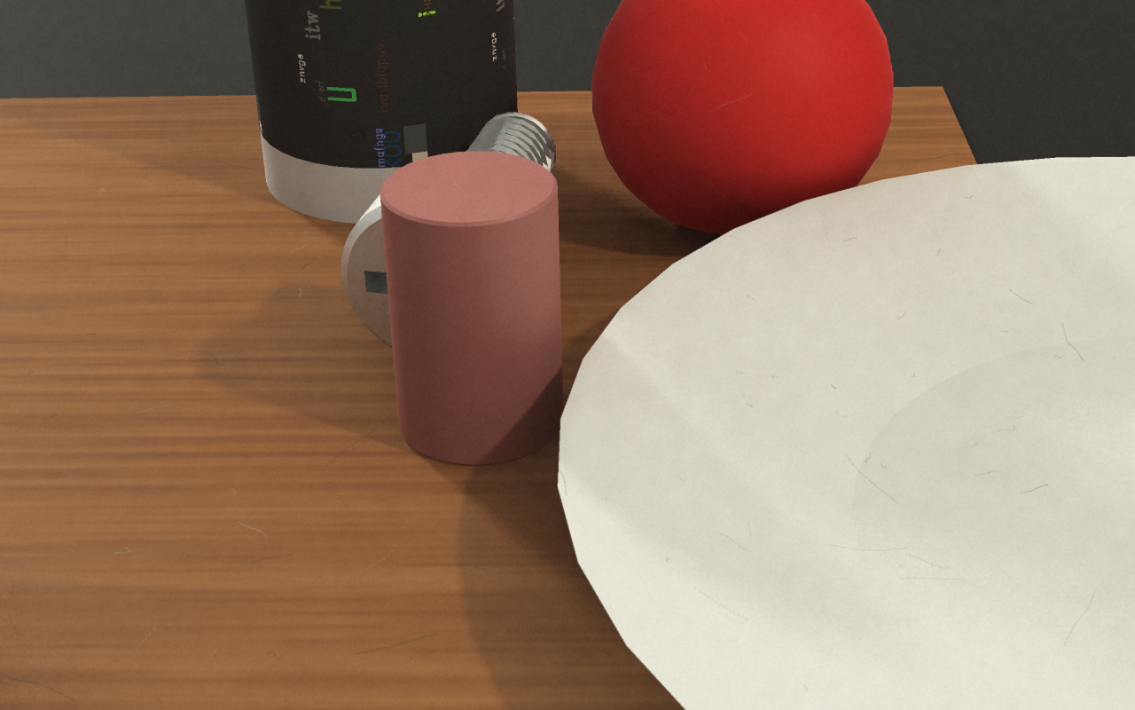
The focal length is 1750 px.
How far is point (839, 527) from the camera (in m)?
0.310
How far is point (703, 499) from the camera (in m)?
0.303
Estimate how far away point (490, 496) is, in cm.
32.9
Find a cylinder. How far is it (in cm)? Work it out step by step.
Location: (474, 305)
Endpoints: (467, 152), (479, 464)
Size in the image = sqrt((479 - 467)^2 + (464 - 152)^2) = 312 px
True size ≈ 6.0 cm
Distance = focal length * true size / size in the image = 1750 * 6.0 / 312 = 33.7 cm
